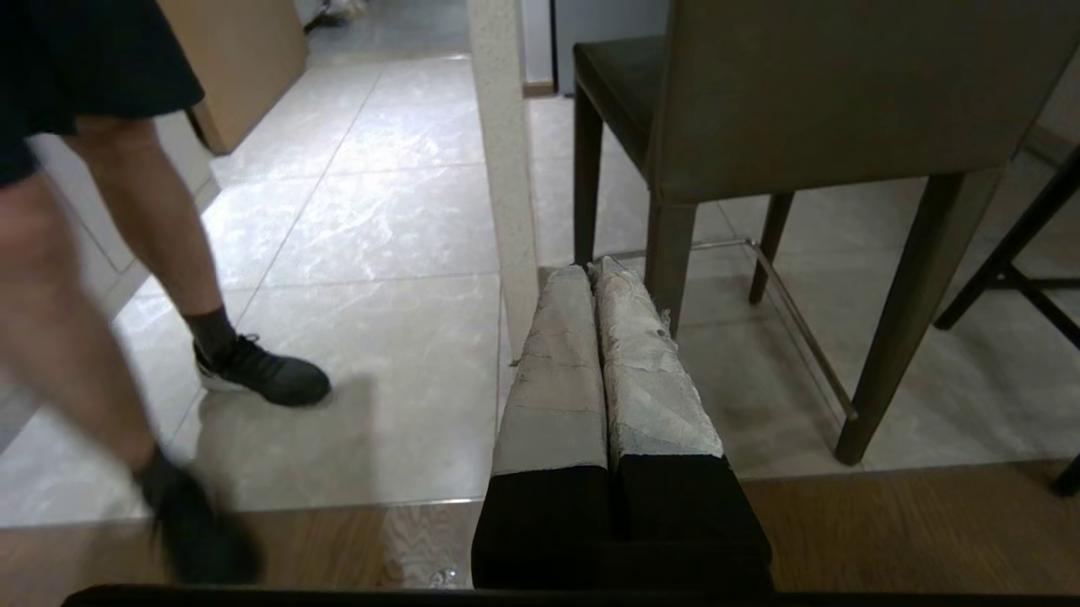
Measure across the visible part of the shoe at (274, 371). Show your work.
Real size ≈ 25.0 cm
Opposite edges: (194, 354), (330, 384)
Apparent size = √((330 - 194)² + (384 - 354)²) = 139 px
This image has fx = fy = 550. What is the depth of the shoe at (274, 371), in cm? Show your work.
Distance from the camera = focal length · real size / apparent size = 550 · 25.0 / 139 = 98.9 cm
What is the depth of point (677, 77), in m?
0.446
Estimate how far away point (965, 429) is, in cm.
94.3
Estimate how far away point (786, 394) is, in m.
1.024
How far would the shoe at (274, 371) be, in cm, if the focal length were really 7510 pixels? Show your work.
Distance from the camera = focal length · real size / apparent size = 7510 · 25.0 / 139 = 1350.7 cm
